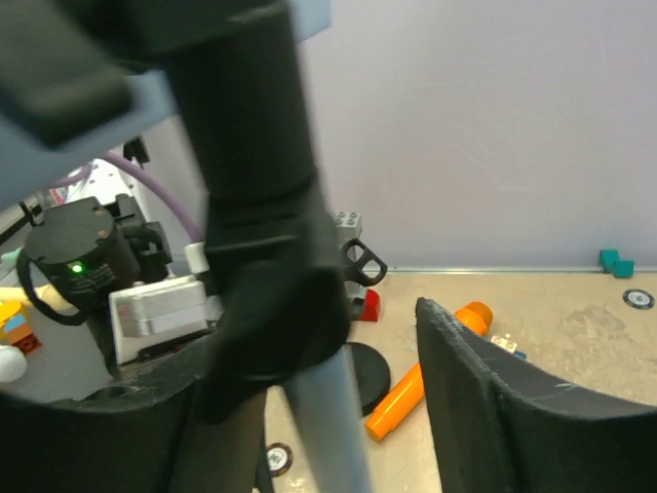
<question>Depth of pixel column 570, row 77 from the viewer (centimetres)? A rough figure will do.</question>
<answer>57 cm</answer>
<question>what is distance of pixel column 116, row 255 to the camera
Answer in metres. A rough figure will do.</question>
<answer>0.31 m</answer>
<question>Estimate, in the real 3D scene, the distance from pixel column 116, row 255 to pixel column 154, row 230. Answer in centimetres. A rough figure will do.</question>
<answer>11 cm</answer>
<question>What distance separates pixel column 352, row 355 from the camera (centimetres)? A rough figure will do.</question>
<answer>60 cm</answer>
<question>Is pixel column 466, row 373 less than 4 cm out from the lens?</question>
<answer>no</answer>
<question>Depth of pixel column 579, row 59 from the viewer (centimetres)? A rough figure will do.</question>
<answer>56 cm</answer>
